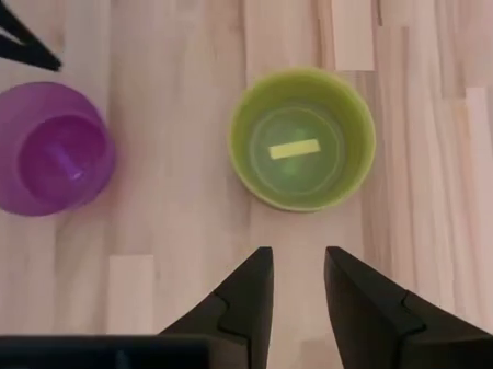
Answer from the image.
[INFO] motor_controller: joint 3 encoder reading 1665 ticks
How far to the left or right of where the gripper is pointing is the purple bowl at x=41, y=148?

That's 22.6 cm to the left.

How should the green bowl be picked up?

Grip its rim gently and keep it level

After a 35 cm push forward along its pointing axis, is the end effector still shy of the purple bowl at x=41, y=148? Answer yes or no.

No.

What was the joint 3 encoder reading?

The joint 3 encoder reading was 1665 ticks.

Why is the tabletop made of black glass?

It isn't black glass; the surface looks like light wood.

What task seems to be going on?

Moving items between bowls or cups

